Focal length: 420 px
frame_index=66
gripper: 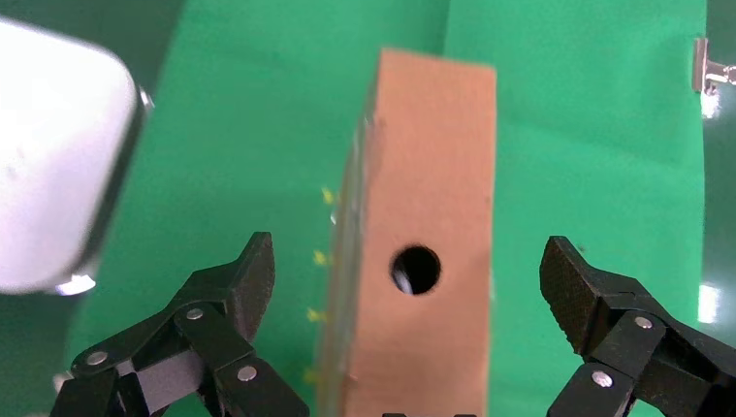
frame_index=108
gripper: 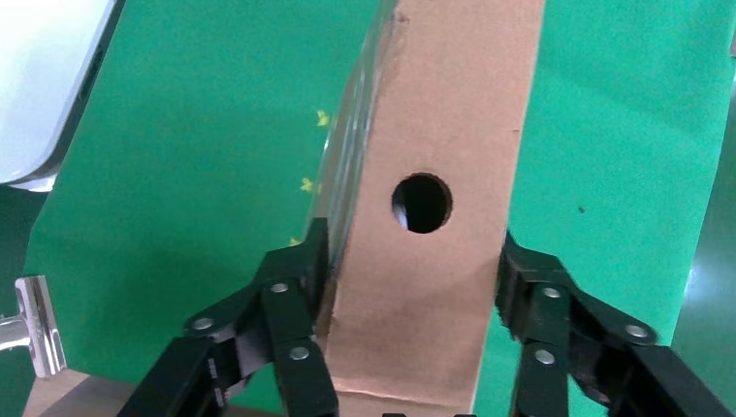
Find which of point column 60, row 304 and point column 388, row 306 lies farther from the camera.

point column 60, row 304

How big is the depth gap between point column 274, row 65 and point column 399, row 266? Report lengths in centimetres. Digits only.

24.7

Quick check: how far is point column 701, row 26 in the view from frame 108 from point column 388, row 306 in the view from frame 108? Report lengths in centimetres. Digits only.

52.7

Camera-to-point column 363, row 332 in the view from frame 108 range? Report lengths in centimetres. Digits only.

12.9

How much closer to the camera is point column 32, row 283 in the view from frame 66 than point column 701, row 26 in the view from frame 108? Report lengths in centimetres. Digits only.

6.2

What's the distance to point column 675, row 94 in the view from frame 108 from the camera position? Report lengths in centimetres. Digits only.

43.8

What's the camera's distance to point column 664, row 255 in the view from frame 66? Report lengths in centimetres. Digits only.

44.2

